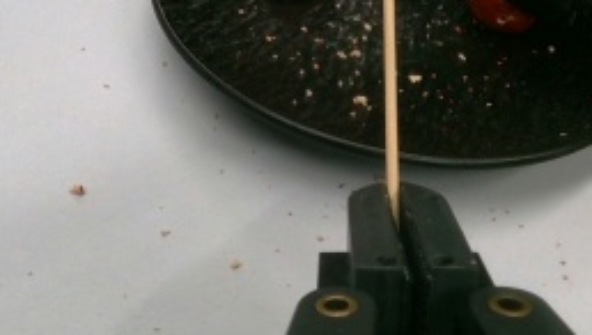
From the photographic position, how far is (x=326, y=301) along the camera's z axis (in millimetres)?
72

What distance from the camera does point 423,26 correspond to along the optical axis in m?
0.213

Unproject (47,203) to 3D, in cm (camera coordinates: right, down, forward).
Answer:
(-7.6, 1.1, 15.9)

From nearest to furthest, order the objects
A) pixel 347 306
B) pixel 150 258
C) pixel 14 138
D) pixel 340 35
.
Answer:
pixel 347 306
pixel 150 258
pixel 14 138
pixel 340 35

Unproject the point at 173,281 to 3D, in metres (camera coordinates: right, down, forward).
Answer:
(-0.035, 0.033, 0.144)

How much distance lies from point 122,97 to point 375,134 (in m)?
0.095

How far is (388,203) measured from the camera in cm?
9.9

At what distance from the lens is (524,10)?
200mm

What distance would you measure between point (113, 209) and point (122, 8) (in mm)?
104

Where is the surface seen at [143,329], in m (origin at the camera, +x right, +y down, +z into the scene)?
(-0.041, 0.044, 0.135)

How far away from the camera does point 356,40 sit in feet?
0.665

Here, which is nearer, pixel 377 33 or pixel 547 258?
pixel 547 258

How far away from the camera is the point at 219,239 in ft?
0.503

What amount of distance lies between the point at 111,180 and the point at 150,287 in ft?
0.137

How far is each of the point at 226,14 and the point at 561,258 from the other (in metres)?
0.150

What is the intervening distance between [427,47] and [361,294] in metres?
0.155

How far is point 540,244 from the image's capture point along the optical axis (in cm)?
15.7

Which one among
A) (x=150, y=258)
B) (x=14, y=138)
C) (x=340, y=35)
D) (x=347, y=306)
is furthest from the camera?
(x=340, y=35)

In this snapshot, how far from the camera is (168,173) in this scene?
0.169m

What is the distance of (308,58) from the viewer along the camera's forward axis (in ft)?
0.624

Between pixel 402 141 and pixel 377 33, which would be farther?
pixel 377 33

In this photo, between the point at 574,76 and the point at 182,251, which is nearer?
the point at 182,251
